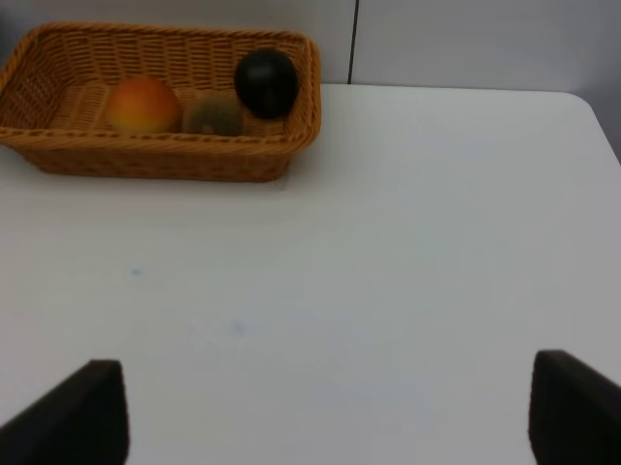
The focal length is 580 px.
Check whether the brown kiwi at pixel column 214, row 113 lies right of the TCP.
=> No.
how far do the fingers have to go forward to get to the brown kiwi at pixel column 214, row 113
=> I'd say 0.385m.
